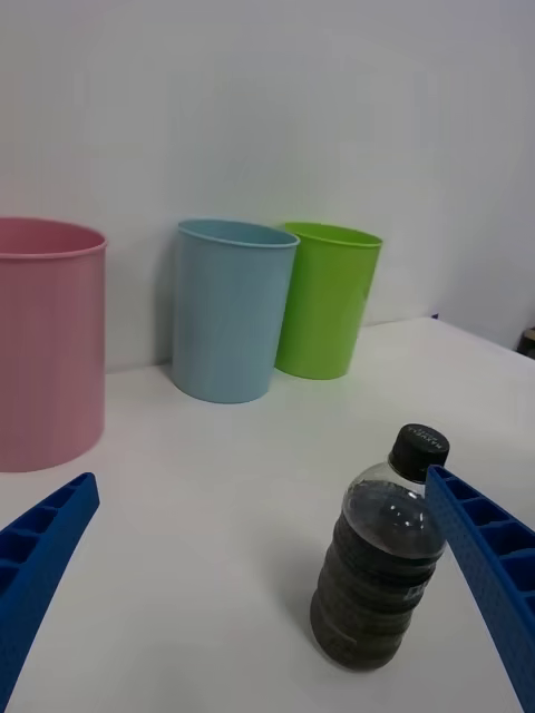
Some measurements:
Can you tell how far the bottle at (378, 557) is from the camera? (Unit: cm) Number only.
26.3
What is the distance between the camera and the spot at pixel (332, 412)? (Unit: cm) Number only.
62.0
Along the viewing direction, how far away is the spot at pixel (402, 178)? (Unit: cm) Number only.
81.6
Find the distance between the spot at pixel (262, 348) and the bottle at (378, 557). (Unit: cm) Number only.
35.9
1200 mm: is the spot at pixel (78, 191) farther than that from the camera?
no
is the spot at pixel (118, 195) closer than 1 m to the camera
yes
